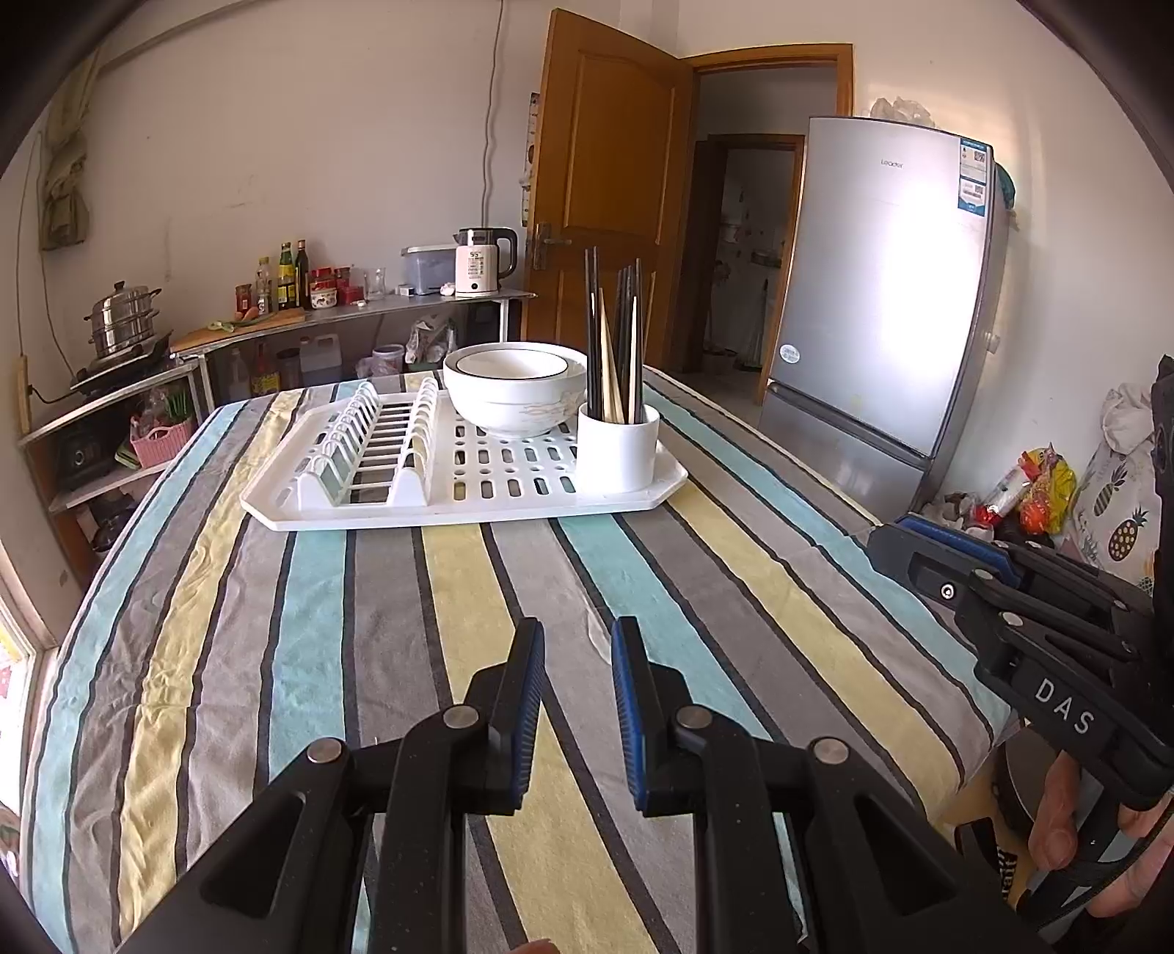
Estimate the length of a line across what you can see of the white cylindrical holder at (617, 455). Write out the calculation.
Actual span ≈ 6.5 cm
Edge pixels: (577, 448), (655, 451)
Apparent span = √((655 - 577)² + (451 - 448)²) = 78 px
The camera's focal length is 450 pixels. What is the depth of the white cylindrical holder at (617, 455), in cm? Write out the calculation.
Depth = focal length · actual span / apparent span = 450 · 6.5 / 78 = 37.5 cm
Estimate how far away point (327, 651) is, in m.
0.221
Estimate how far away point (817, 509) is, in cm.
40.6
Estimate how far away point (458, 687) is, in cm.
21.7
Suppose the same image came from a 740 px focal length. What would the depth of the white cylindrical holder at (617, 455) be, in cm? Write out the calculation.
Depth = focal length · actual span / apparent span = 740 · 6.5 / 78 = 61.7 cm
